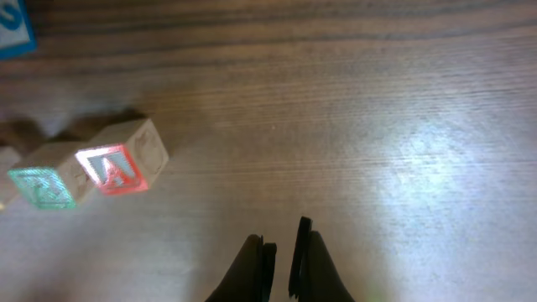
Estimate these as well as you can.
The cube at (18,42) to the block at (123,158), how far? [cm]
7.3 cm
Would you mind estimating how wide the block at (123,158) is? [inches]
1.7 in
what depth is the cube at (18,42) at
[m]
0.130 m
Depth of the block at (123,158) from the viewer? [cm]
14.1 cm
